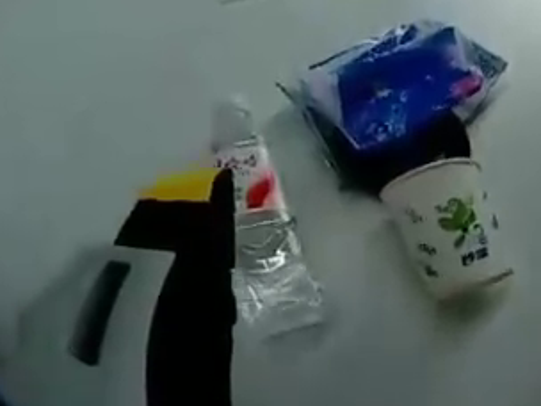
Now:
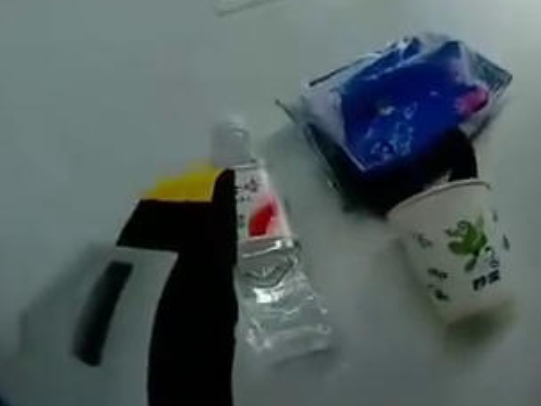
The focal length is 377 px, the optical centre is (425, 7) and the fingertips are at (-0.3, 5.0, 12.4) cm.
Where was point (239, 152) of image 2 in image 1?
[240, 130]
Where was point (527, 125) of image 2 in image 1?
[527, 117]
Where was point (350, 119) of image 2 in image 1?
[347, 100]
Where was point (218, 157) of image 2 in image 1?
[219, 136]
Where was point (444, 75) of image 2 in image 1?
[439, 60]
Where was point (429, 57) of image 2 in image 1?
[425, 42]
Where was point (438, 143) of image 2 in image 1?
[432, 126]
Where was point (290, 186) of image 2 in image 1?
[289, 165]
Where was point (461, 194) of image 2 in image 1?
[452, 172]
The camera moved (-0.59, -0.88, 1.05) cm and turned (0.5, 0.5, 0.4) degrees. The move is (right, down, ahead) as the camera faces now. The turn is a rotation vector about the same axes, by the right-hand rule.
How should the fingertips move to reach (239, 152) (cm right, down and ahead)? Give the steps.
Match in image 1: (240, 130)
Lens distortion: too large to triangulate
Depth ≈ 21.8 cm
Right of the camera ≈ -12.6 cm
Down from the camera ≈ 9.7 cm
Offset = (right, down, depth) - fingertips = (-12.6, 9.7, 21.8) - (-0.3, 5.0, 12.4) = (-12.3, 4.7, 9.4) cm
If I closed now, would that point be between the fingertips? no
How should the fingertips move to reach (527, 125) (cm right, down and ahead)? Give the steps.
Match in image 1: (527, 117)
Lens distortion: too large to triangulate
Depth ≈ 36.1 cm
Right of the camera ≈ 10.4 cm
Down from the camera ≈ 12.0 cm
Offset = (right, down, depth) - fingertips = (10.4, 12.0, 36.1) - (-0.3, 5.0, 12.4) = (10.7, 7.0, 23.7) cm
If I closed now, would that point be between the fingertips? no
